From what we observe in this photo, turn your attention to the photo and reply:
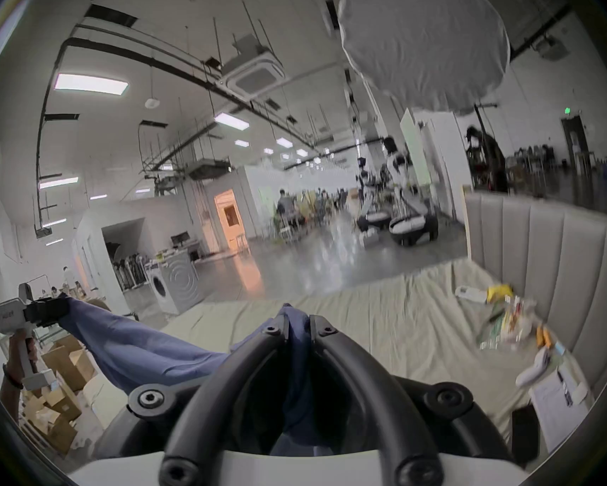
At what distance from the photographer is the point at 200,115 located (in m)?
5.405

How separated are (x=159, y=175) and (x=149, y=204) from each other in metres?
1.236

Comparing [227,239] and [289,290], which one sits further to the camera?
[227,239]

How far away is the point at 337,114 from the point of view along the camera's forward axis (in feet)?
23.129

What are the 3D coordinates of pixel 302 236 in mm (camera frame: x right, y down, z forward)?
(-42, -183, 5967)

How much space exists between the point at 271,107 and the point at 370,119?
3.832 metres

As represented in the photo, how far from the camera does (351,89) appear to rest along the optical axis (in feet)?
18.454

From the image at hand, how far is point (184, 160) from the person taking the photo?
6620mm

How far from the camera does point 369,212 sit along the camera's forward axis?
405.6 centimetres

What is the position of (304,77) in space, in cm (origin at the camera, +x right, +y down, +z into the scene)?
(7.1, -545.1, 516.1)

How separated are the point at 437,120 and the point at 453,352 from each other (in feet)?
10.312

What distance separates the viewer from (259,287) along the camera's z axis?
3029 mm

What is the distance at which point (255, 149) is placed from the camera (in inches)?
294.61

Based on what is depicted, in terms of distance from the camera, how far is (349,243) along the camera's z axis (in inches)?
152.97

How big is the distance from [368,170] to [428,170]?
4.185 ft

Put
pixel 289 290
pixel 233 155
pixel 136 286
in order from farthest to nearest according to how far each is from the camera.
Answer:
1. pixel 233 155
2. pixel 136 286
3. pixel 289 290

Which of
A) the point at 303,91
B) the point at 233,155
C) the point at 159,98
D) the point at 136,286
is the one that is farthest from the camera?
the point at 233,155

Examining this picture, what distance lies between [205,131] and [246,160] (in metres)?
3.018

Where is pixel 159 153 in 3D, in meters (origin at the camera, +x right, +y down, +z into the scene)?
(-5.870, -3.546, 6.237)

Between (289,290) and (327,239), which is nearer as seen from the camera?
(289,290)

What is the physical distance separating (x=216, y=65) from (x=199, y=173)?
13.070ft

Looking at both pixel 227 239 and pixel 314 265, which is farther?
pixel 227 239

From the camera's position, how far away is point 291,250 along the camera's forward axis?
483.5cm
